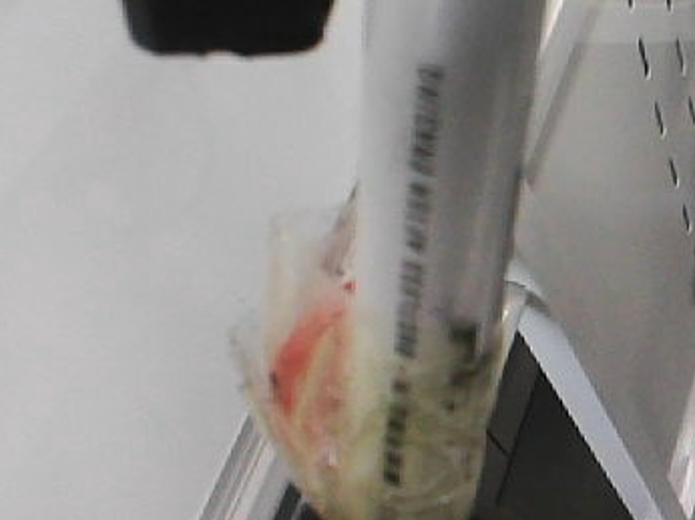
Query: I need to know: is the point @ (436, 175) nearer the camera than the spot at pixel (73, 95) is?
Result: Yes.
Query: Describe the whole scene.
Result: A clear plastic package with pale, red and dark bits inside is seen up close, with a line of dark printing on its whitish part. Behind it are a plain light surface on the left, a grey panel with dark slots on the right and a dark area below. A black object juts in at the top edge.
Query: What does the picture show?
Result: A blurry close-up of a clear plastic package with pale and red contents, with a whitish printed strip down its front, against a light grey and white background.
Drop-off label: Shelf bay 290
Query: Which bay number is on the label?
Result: The label gives shelf bay 290.
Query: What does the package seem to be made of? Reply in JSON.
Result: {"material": "clear plastic"}
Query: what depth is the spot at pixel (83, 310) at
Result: 17.6 centimeters.
